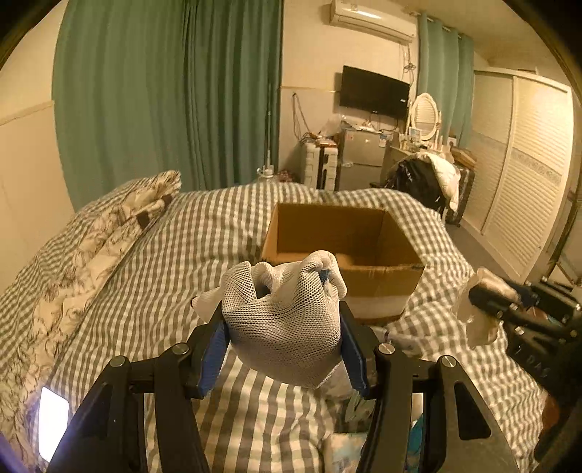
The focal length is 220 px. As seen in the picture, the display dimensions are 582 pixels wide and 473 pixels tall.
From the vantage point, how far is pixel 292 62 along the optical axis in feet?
5.150

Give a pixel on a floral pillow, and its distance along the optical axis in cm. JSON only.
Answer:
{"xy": [109, 233], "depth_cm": 41.5}

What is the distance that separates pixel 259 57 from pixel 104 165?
1708mm

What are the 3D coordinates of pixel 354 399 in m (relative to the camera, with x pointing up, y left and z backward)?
(-0.170, -0.081, -0.201)

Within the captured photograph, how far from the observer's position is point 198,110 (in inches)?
70.69

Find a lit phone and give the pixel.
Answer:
(53, 426)

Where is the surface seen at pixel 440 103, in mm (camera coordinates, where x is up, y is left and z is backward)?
(1581, -1713, -1566)

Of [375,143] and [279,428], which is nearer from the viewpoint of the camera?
[279,428]

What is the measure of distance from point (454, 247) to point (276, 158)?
2.023 metres

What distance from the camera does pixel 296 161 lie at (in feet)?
7.036

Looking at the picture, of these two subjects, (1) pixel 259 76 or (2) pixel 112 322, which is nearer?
(2) pixel 112 322

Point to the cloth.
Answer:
(477,320)

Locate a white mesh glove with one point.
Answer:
(284, 328)

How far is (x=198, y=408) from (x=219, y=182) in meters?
2.368

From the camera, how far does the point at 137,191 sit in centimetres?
51.1

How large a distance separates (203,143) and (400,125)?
2.059 meters

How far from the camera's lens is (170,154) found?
63.58 inches

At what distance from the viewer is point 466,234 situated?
1.902 metres

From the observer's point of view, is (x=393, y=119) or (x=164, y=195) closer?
(x=164, y=195)

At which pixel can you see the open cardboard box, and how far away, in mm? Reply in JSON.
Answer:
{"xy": [344, 255], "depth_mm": 448}

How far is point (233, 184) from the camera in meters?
2.300

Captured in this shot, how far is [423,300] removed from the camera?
309 mm
